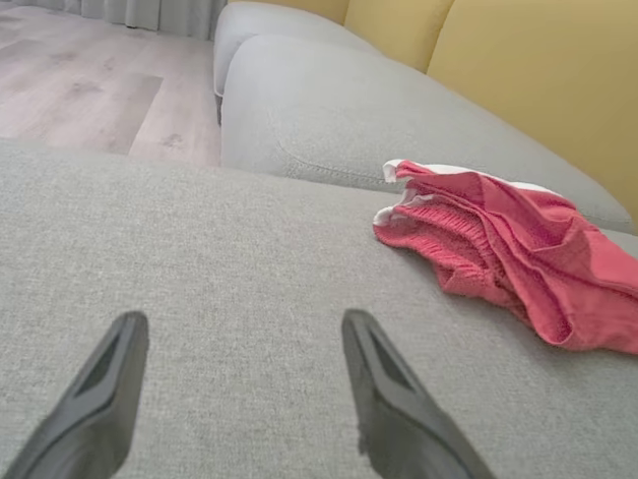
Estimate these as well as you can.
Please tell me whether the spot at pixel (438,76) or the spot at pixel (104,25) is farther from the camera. spot at pixel (104,25)
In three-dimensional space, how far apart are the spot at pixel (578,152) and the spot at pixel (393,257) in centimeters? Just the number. 79.7
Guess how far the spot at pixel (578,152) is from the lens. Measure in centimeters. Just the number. 98.7
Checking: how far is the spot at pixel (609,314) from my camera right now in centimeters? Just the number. 28.2
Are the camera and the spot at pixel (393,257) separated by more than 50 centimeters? no
